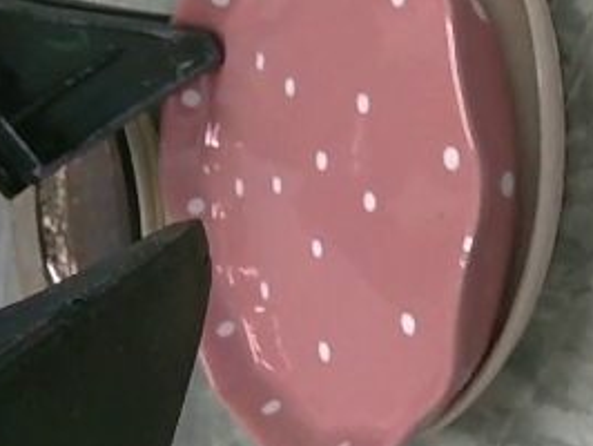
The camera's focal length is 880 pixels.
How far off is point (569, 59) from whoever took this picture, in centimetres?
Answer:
21.7 centimetres
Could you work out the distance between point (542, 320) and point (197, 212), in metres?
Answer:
0.173 metres
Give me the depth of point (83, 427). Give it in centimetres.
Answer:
10.9 centimetres
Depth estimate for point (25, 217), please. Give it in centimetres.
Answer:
52.6 centimetres
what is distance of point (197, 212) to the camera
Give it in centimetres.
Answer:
36.9 centimetres
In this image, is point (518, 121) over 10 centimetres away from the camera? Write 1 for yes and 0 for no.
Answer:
1
